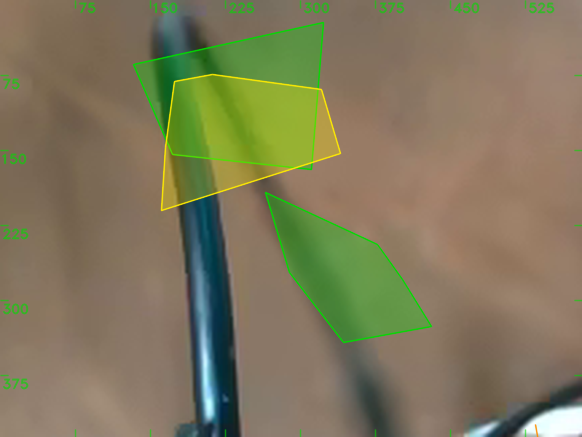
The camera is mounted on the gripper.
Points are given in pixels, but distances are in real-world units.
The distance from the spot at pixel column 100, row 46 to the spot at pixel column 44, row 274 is 12.7 centimetres.
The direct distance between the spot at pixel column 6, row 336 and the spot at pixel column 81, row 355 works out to 3.7 centimetres.
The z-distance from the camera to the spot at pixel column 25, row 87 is 42.4 centimetres.
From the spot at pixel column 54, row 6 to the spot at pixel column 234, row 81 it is 12.0 centimetres.
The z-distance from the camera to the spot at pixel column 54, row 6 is 45.0 centimetres.
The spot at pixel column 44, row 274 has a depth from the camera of 36.6 centimetres.
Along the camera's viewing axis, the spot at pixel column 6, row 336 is 35.5 centimetres out.
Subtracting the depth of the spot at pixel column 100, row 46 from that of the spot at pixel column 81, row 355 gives -8.4 centimetres.
